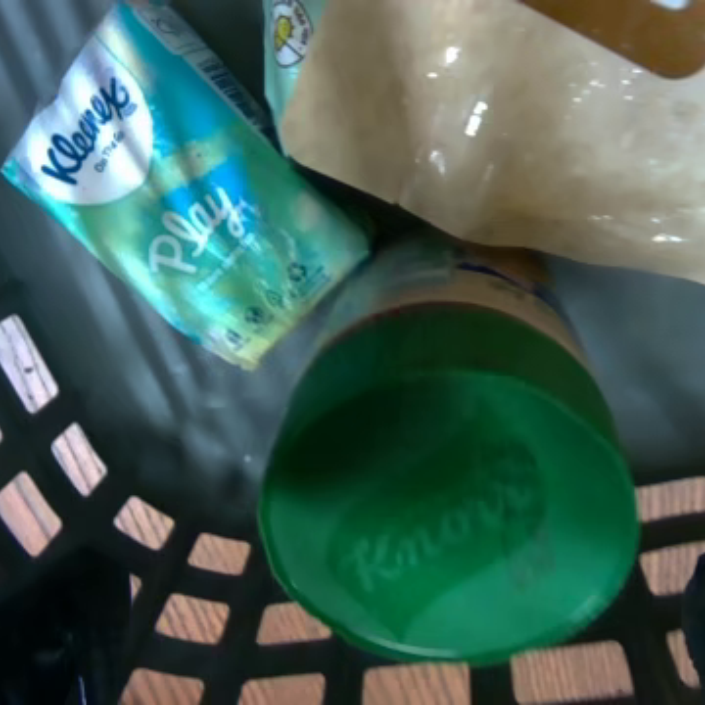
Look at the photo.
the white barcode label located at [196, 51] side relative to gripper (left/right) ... Left
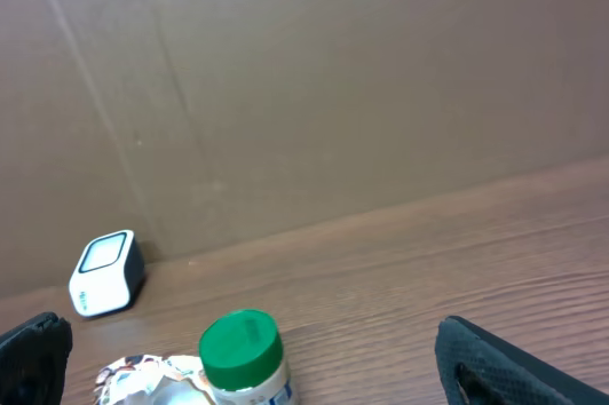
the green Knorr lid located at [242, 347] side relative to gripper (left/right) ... Left
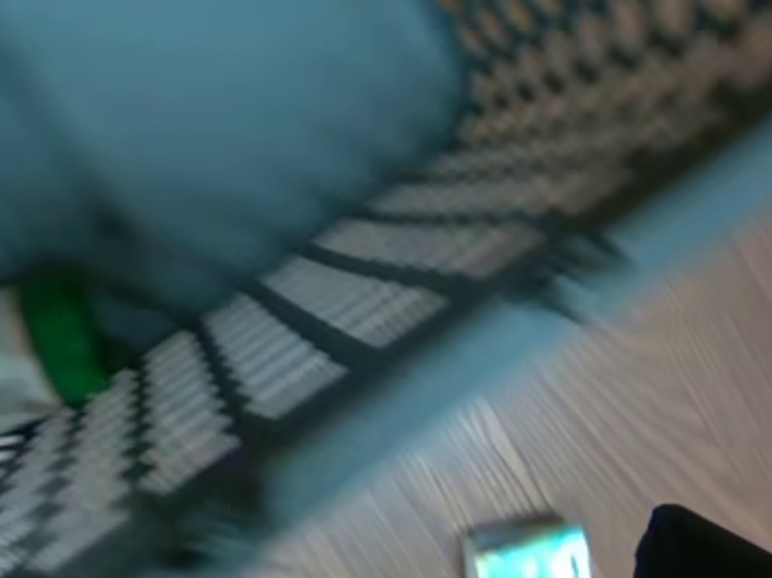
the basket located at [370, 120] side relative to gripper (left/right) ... Right
